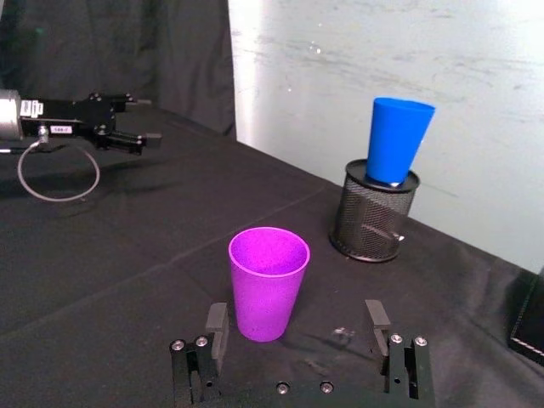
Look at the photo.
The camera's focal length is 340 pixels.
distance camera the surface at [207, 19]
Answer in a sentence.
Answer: The camera is separated from the surface at [207, 19] by 0.88 meters.
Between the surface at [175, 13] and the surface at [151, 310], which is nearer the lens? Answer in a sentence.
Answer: The nearer to the camera, of the surface at [151, 310] and the surface at [175, 13], is the surface at [151, 310].
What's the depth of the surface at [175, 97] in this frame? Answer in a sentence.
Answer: The scene depth at the surface at [175, 97] is 0.94 meters.
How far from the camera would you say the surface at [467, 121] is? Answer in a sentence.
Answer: The depth of the surface at [467, 121] is 0.64 meters.
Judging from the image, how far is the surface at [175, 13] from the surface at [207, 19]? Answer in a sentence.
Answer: The 3D distance between the surface at [175, 13] and the surface at [207, 19] comes to 0.08 meters.
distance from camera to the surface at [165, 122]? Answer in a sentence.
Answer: From the lens, the surface at [165, 122] is about 0.80 meters away.
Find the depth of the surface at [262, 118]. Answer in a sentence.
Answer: The range from the camera to the surface at [262, 118] is 1.06 meters.
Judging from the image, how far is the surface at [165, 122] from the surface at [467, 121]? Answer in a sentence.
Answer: The surface at [165, 122] and the surface at [467, 121] are 0.65 meters apart.
